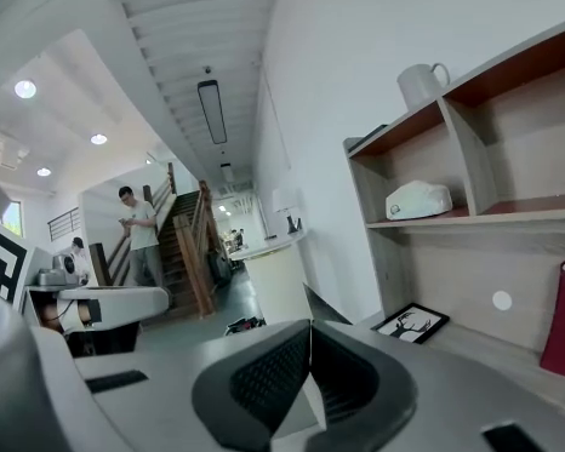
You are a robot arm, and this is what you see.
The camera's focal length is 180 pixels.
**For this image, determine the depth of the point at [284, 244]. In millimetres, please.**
968 mm

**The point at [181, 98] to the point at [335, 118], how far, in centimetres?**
211.1 cm

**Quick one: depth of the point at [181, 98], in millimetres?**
1856 mm

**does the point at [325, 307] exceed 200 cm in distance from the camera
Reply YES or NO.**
NO

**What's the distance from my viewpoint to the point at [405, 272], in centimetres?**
50.7 cm

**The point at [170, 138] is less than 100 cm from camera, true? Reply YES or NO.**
NO

